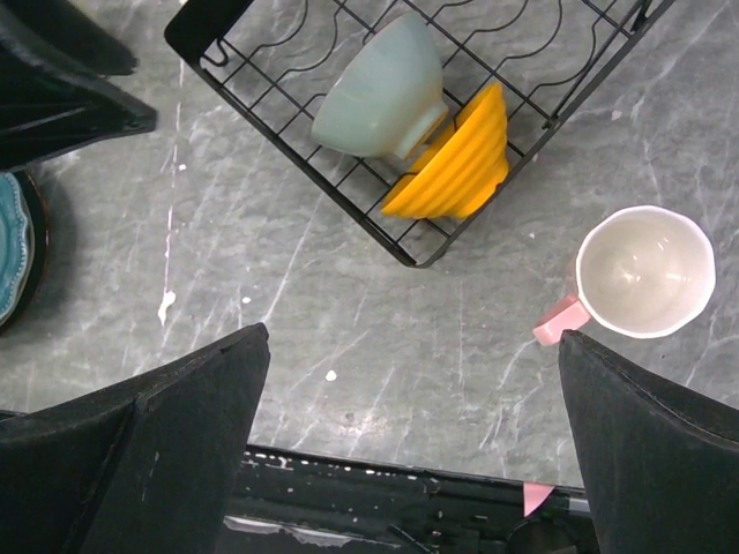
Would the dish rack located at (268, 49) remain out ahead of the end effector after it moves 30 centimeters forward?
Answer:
Yes
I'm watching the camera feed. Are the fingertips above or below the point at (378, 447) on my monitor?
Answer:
Above
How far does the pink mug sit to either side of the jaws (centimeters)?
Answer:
17.6 right
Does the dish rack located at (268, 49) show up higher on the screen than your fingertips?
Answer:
Yes
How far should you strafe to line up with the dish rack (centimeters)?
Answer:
14.6 left
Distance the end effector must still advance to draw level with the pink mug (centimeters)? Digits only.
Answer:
17.7
